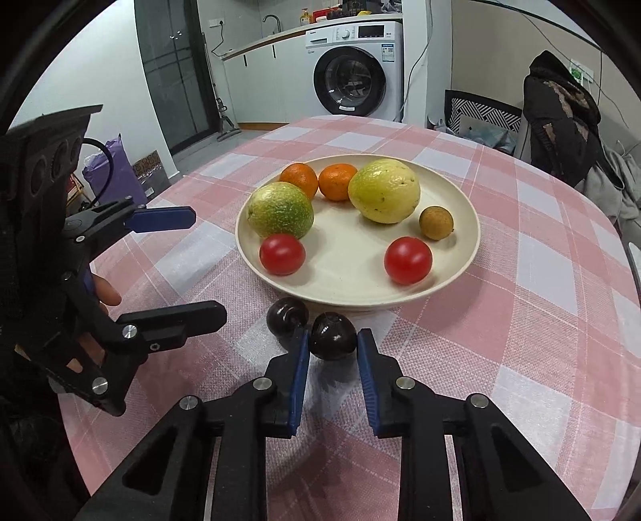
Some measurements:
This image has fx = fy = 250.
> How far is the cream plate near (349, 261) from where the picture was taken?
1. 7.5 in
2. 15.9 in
1
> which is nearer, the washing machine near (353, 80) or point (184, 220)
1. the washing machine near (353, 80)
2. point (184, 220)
2
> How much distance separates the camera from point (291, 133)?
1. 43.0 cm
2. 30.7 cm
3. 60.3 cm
1
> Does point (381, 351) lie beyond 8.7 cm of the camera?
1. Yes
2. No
1
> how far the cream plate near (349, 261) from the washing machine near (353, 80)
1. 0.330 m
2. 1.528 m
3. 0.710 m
2
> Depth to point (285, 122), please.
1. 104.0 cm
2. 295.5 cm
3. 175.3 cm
3
